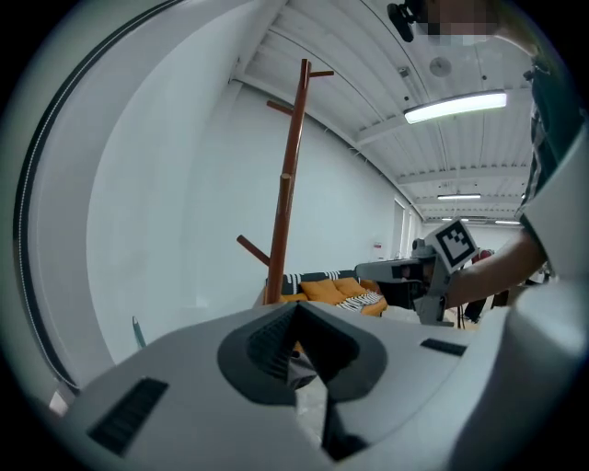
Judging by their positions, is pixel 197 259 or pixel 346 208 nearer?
pixel 197 259

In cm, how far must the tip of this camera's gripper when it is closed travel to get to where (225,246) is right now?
114.9

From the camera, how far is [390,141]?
5.486ft

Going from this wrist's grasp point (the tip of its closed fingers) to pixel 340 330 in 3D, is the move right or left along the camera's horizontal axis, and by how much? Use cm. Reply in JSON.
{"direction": "right", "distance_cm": 1.8}

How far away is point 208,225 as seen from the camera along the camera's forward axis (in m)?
1.00

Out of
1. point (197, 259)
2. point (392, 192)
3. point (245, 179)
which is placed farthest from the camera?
point (392, 192)

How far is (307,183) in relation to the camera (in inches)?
59.10

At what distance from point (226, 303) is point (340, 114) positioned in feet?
8.40

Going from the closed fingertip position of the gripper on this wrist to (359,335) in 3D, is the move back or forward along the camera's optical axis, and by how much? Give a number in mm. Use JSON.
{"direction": "back", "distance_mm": 51}

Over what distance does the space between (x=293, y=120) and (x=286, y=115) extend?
147.9cm

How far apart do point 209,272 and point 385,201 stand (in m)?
3.21

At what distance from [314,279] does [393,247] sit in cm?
271.2

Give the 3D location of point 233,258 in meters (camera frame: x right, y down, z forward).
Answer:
(-0.537, 0.194, 1.140)

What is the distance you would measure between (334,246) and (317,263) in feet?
1.11

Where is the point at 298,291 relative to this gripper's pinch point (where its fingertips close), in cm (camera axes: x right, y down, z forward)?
(2.9, 52.8, 128.3)

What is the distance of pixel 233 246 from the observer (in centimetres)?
113.1

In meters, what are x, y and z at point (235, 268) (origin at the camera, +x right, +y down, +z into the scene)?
(-0.530, 0.287, 1.156)

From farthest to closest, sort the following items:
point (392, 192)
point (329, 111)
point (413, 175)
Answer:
point (392, 192)
point (413, 175)
point (329, 111)

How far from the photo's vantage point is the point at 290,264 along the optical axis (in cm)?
145.2

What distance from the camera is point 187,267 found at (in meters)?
0.92

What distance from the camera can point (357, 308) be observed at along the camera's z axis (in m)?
1.30

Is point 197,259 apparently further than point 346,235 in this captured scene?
No

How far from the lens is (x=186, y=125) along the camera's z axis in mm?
762

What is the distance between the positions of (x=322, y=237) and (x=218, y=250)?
3.771ft

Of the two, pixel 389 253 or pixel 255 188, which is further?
pixel 389 253

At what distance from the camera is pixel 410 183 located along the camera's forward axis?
244.1 centimetres

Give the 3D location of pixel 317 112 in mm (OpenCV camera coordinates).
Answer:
(275, -1488, 1339)
